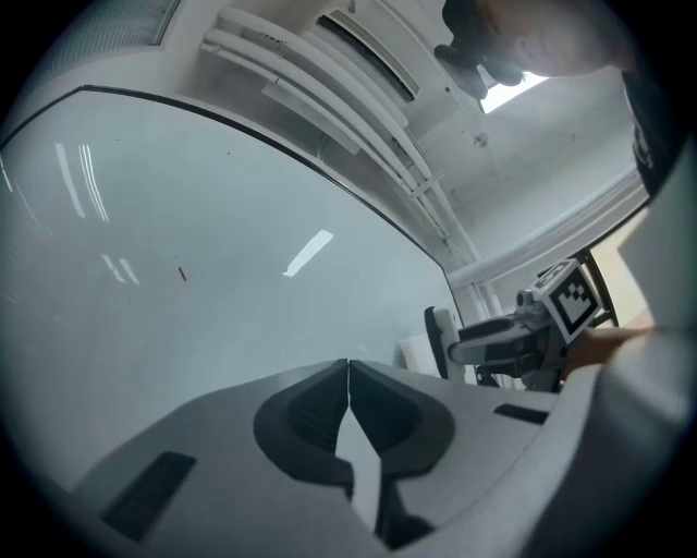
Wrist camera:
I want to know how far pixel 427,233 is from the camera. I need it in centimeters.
I'd say 242.2 cm.
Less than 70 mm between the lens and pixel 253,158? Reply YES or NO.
NO
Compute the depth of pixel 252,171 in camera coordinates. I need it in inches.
Somewhere near 6.6 in.
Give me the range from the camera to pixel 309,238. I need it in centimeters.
Maybe 19.2 cm.
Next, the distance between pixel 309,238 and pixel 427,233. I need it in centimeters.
Straight line: 267.1 cm.
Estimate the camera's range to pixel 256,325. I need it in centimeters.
It's 11.3 cm away.
